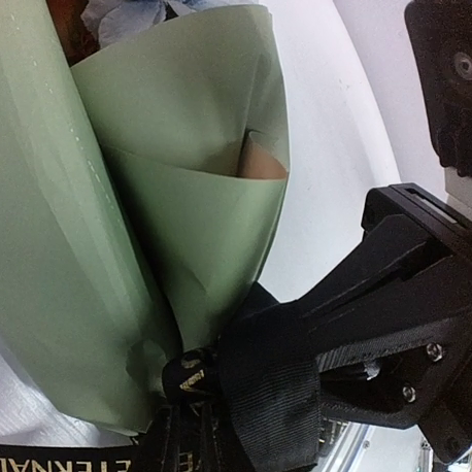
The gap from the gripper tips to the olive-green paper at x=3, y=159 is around 8.9 cm.
